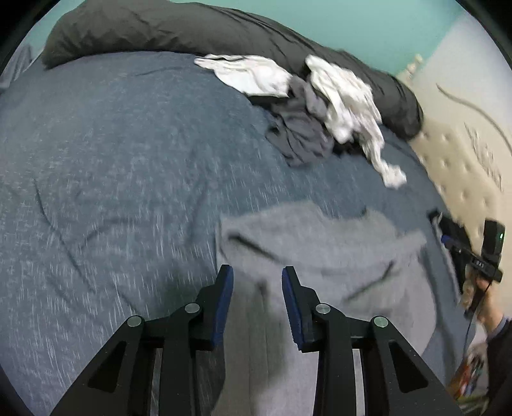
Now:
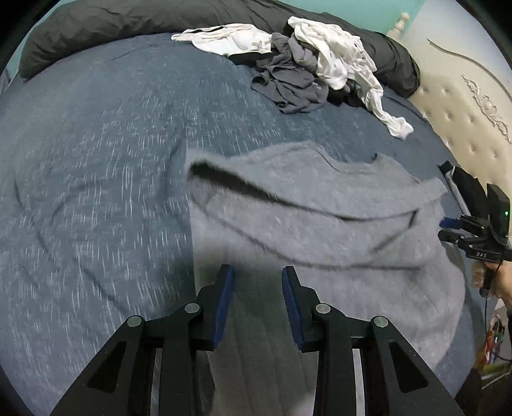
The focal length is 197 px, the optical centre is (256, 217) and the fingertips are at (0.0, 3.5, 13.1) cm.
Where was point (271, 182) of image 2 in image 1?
[276, 242]
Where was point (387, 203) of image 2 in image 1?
[366, 256]
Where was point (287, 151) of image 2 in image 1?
[290, 212]
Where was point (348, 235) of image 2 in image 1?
[328, 288]
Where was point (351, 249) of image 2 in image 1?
[329, 299]
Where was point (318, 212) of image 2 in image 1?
[308, 267]
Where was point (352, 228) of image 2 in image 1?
[332, 282]
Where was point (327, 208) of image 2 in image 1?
[316, 263]
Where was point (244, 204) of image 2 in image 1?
[256, 260]
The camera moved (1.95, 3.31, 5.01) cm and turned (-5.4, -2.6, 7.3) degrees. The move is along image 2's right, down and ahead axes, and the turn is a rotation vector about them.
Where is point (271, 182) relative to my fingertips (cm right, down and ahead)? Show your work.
Same point in image 1: (276, 242)
Lens distortion: small
Corrected for the turn = (276, 242) rotated by (5.4, 2.6, -7.3) degrees = (287, 220)
Shift in y = 220 - 182 = 38 px
Pixels from centre = 220 - 217 = 3 px
Depth = (focal length · move down - pixels from centre · move ahead) / shift = (197 · 3.31 - 3 · 5.01) / 38 = (652.07 - 15.03) / 38 = 637.04 / 38 = 16.8 cm
Right of the camera = (x - centre x) · depth / focal length = (271 - 256) · 16.8 / 197 = 1.3 cm
Down from the camera = (y - centre y) · depth / focal length = (182 - 217) · 16.8 / 197 = -3.0 cm
Offset = (right, down, depth) - fingertips = (1.3, -3.0, 16.8) - (0.0, 3.5, 13.1) = (1.3, -6.5, 3.7) cm
Between the fingers? no
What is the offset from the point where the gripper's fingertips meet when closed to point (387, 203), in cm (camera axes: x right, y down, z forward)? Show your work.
Same point in image 1: (366, 256)
Lens distortion: too large to triangulate
Depth by eye ≈ 20.7 cm
Right of the camera ≈ 16.2 cm
Down from the camera ≈ -1.7 cm
Offset = (right, down, depth) - fingertips = (16.2, -1.7, 20.7) - (0.0, 3.5, 13.1) = (16.2, -5.2, 7.6) cm
Between the fingers? no
